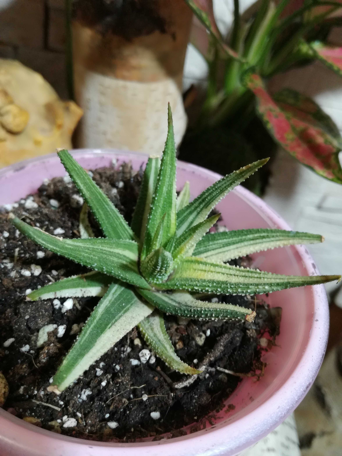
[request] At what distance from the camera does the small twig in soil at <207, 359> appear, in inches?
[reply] 6.2 inches from the camera.
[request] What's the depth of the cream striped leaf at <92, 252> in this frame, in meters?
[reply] 0.144 meters from the camera.
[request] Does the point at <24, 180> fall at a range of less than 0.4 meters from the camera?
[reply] Yes
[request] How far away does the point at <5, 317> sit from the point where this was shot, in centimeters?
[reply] Estimated at 15.7 centimeters.
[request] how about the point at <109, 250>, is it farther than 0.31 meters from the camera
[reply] No
